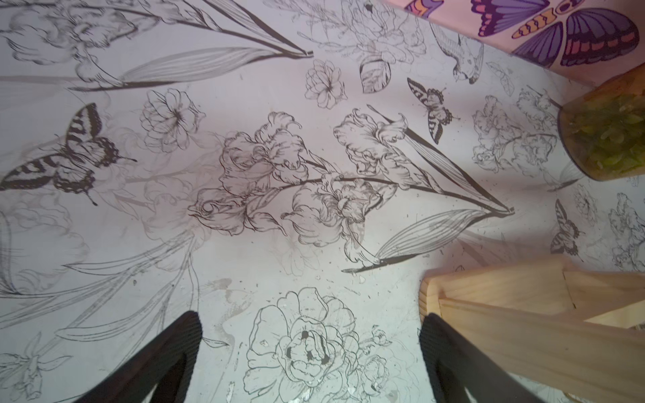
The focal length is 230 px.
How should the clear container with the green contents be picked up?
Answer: Grip it gently but firmly around its sides and keep it steady, since it may be breakable or could spill.
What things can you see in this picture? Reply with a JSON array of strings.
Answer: ["white surface with flower and butterfly drawings", "light wooden object", "clear container with green contents", "pink item with purple butterflies", "two dark gripper fingers"]
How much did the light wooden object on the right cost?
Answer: I can't tell what the wooden object cost from a photo.
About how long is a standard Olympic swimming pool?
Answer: An Olympic swimming pool is 50 metres long.
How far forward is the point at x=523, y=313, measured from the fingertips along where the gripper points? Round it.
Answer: 6 cm
